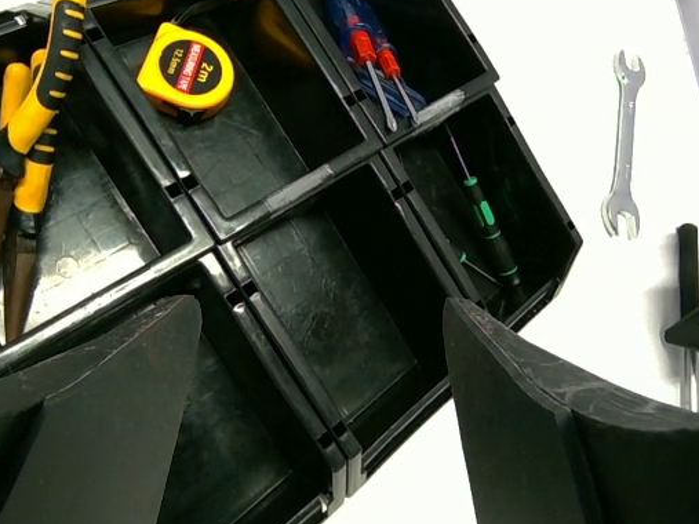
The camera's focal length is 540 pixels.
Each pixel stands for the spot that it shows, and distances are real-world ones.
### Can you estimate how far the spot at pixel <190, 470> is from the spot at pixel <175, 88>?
Around 23.6 cm.

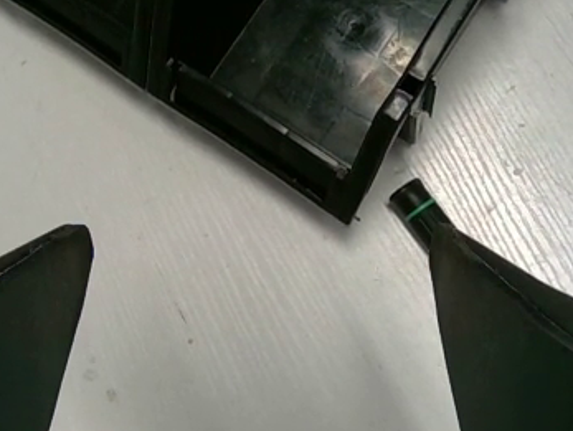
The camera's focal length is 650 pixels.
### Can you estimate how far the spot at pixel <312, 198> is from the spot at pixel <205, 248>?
Around 6.9 cm.

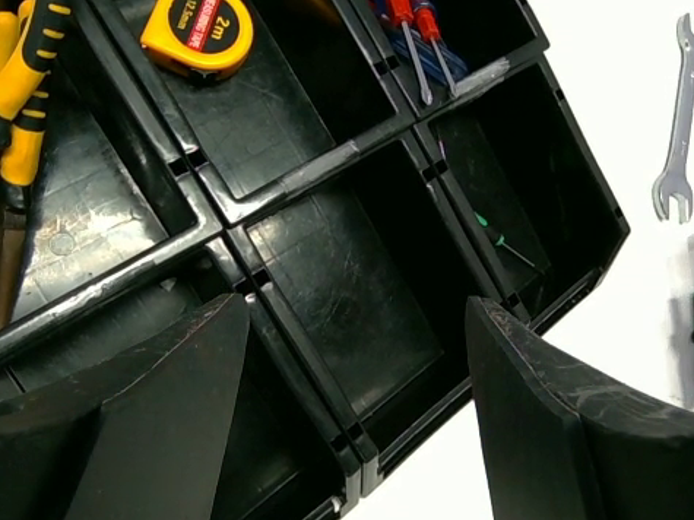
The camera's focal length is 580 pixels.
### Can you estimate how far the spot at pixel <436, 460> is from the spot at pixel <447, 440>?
Around 1.6 cm.

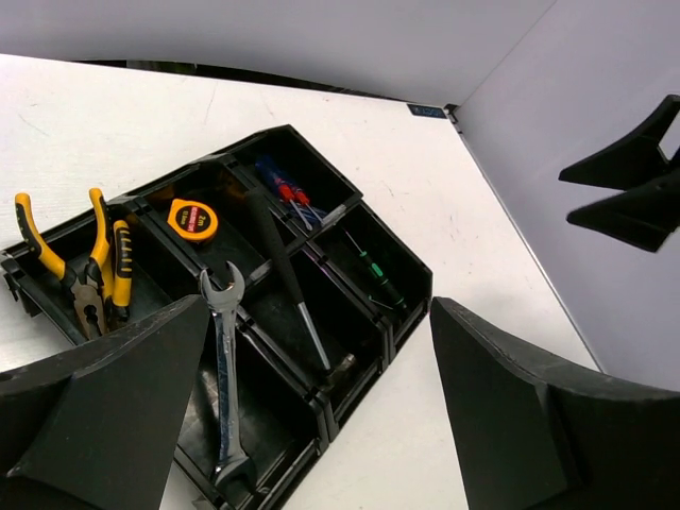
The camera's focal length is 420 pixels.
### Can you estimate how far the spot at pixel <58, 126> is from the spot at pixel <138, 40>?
Around 19.1 cm.

